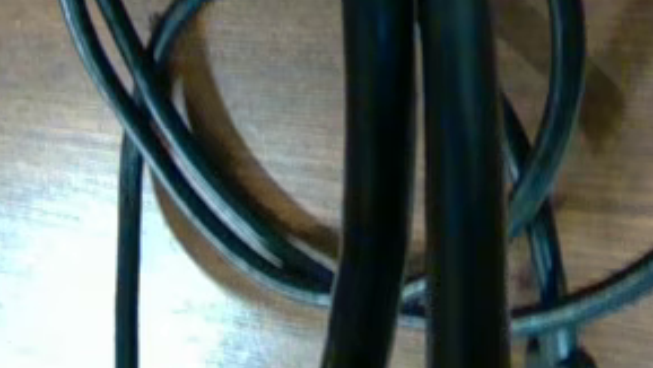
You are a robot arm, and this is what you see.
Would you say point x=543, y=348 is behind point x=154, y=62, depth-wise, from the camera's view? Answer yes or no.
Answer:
no
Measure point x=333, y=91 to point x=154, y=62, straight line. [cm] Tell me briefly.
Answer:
Roughly 4.7 cm in a straight line.
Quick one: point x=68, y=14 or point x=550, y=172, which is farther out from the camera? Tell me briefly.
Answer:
point x=68, y=14
